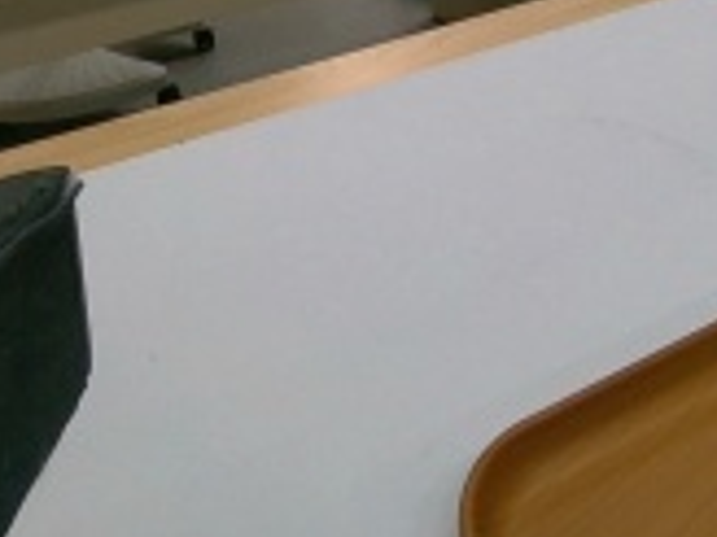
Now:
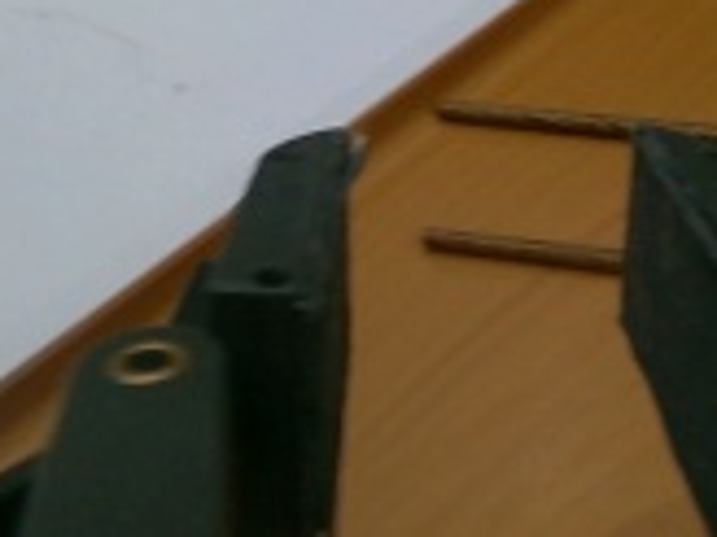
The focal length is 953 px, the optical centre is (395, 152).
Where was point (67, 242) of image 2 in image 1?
[669, 276]
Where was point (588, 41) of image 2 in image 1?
out of view
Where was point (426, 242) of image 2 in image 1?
out of view
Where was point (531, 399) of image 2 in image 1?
out of view
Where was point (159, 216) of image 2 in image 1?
out of view
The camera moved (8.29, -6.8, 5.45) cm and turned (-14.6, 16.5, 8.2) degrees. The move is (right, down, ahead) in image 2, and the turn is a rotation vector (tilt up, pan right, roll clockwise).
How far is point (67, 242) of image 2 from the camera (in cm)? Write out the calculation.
Match in image 1: (669, 276)
Lens distortion: small
With the camera's turn undone = (669, 276) rotated by (14.6, -16.5, -8.2) degrees = (384, 11)
Disparity in x = 384 − 67 = 317 px
Pixels from centre = 384 − 395 = -11 px
Depth = (focal length × move right − pixels from centre × move ahead) / disparity = (953 × 8.29 − (-11) × 5.45) / 317 = (7900.37 − (-59.95)) / 317 = 7960.32 / 317 = 25.1 cm
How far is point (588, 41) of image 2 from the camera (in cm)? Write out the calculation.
Match in image 1: out of view, so can't triangulate
Depth ≈ 29.6 cm
